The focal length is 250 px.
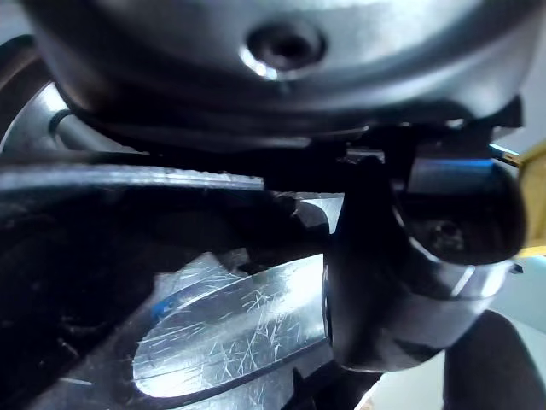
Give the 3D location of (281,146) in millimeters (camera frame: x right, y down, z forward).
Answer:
(-1, -18, 62)

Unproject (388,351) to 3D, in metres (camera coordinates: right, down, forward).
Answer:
(0.030, 0.038, 0.074)

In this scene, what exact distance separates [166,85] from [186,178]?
0.023m

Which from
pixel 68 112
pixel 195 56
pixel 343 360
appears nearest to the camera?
pixel 195 56

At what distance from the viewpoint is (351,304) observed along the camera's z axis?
0.254ft

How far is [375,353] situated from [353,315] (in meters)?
0.013

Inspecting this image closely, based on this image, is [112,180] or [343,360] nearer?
[112,180]

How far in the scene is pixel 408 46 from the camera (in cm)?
4.1

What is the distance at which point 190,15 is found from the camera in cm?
3.8

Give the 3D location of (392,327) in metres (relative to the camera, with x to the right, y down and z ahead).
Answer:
(0.028, 0.028, 0.067)

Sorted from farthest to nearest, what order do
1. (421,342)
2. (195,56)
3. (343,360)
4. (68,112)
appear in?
(68,112) → (343,360) → (421,342) → (195,56)

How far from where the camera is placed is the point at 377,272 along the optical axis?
64mm

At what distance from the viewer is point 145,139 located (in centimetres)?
5.9

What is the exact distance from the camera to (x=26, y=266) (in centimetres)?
7.0

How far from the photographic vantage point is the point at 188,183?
6.6 centimetres

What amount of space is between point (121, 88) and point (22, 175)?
0.91 inches

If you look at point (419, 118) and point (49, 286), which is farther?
point (49, 286)

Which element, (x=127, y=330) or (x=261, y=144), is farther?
(x=127, y=330)

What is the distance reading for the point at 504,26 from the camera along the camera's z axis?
0.120 ft

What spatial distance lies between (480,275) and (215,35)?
0.211ft

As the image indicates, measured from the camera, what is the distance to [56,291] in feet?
0.276

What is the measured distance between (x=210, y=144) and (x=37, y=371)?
115mm

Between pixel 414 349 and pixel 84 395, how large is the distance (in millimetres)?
123
